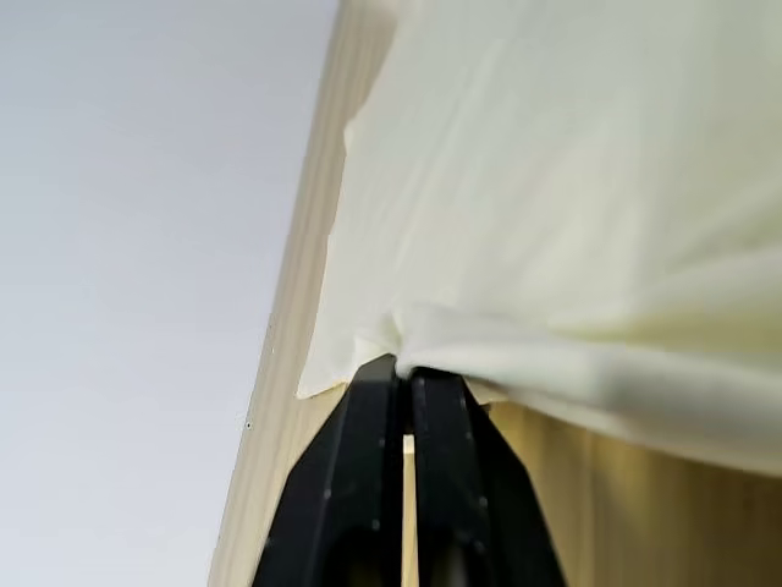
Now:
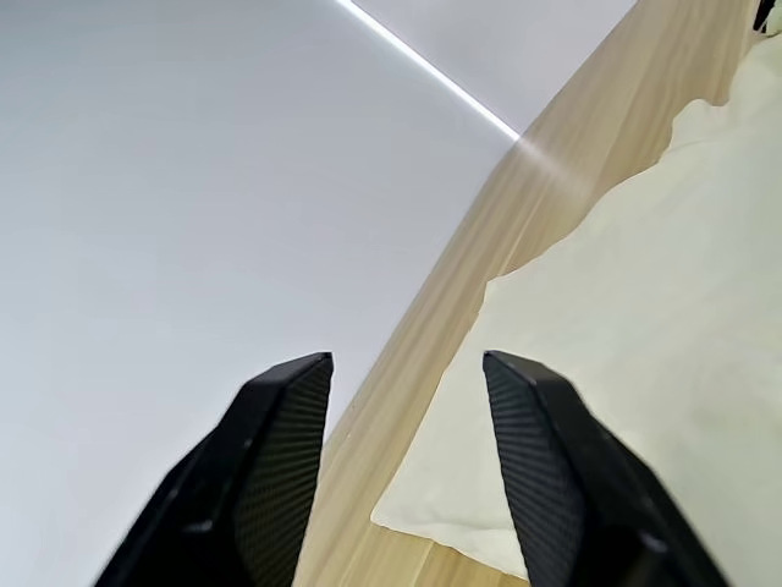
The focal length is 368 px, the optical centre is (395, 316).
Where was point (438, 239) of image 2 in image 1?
[301, 117]
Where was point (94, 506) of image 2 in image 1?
[31, 501]
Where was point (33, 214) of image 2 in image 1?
out of view
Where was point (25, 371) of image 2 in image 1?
out of view
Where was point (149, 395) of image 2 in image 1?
[34, 377]
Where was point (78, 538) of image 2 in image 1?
[31, 535]
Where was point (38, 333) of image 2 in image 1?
out of view
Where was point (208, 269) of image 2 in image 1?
[35, 220]
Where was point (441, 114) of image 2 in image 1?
out of view
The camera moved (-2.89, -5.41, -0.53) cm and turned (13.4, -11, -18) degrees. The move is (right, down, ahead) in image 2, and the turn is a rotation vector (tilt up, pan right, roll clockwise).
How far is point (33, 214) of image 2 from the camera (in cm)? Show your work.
Same point in image 1: out of view, so can't triangulate
Depth by eye ≈ 54.8 cm
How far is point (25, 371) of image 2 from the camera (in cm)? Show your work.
Same point in image 1: out of view, so can't triangulate
Depth by eye ≈ 50.3 cm
